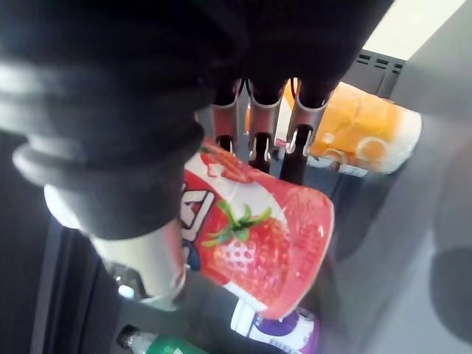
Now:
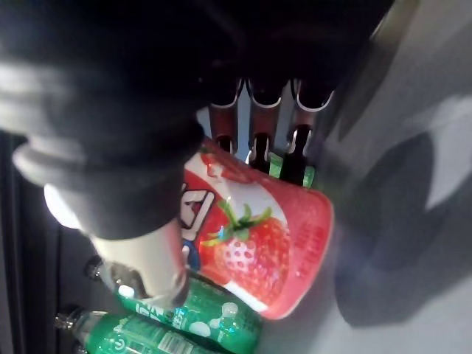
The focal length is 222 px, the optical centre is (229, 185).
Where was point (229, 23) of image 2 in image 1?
on the gripper
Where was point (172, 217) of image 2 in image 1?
on the gripper
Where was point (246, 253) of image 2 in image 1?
moved
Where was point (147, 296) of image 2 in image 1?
on the gripper
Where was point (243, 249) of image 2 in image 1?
moved
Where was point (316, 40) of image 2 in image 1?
on the gripper
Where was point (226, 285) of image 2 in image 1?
on the gripper
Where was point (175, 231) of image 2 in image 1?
on the gripper
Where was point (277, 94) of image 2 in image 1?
on the gripper
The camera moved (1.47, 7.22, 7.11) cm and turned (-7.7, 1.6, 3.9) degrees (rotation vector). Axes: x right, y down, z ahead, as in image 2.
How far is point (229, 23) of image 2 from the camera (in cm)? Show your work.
Match in image 1: it moves with the camera, so can't triangulate
Depth by eye ≈ 5.2 cm
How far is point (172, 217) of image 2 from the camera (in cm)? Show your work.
Match in image 1: it moves with the camera, so can't triangulate
Depth by eye ≈ 6.7 cm
